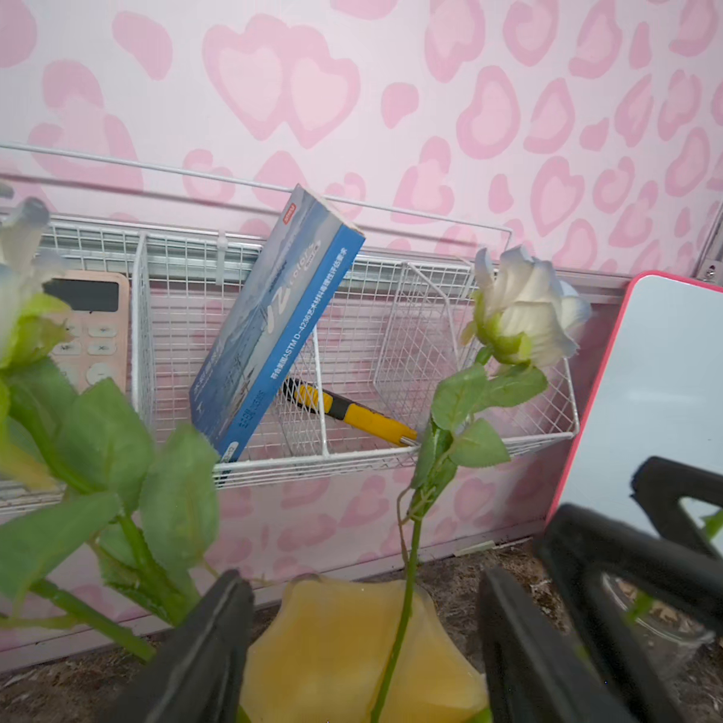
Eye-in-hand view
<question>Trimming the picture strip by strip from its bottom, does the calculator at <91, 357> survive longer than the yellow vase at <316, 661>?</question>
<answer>Yes.</answer>
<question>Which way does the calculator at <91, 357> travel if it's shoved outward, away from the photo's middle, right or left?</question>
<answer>Left.</answer>
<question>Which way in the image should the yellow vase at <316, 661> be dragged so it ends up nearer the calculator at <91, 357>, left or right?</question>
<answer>Left.</answer>
